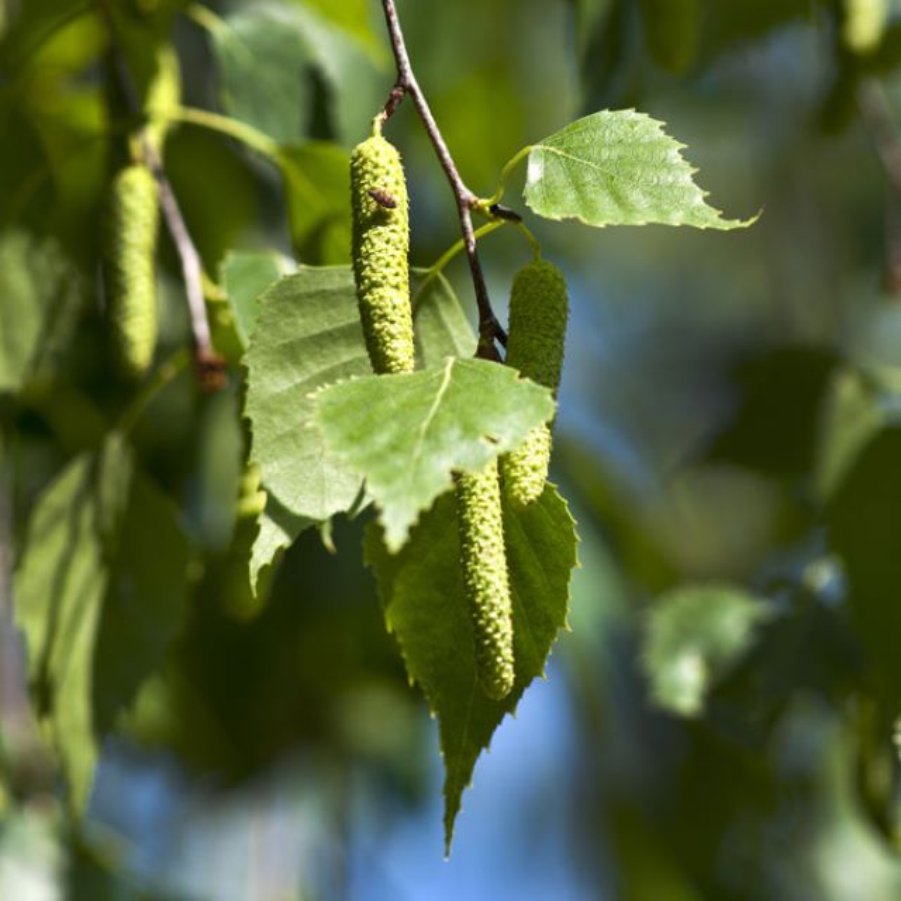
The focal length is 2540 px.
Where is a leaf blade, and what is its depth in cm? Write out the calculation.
Position in the image: (449, 631)
Edges: (446, 848), (506, 504)
Apparent span = √((506 - 446)² + (848 - 504)²) = 349 px
Physical span ≈ 4.0 cm
Distance = focal length × physical span / apparent span = 2540 × 4.0 / 349 = 29.1 cm
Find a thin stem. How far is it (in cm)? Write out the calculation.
Position in the image: (448, 258)
Edges: (410, 301), (501, 221)
Apparent span = √((501 - 410)² + (301 - 221)²) = 121 px
Physical span ≈ 1.4 cm
Distance = focal length × physical span / apparent span = 2540 × 1.4 / 121 = 29.4 cm
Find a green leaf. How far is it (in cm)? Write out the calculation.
Position in the image: (96, 599)
Edges: (73, 804), (116, 435)
Apparent span = √((116 - 73)² + (804 - 435)²) = 371 px
Physical span ≈ 5.2 cm
Distance = focal length × physical span / apparent span = 2540 × 5.2 / 371 = 35.6 cm
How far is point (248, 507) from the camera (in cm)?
31.8
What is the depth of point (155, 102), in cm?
37.5
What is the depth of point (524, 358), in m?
0.279
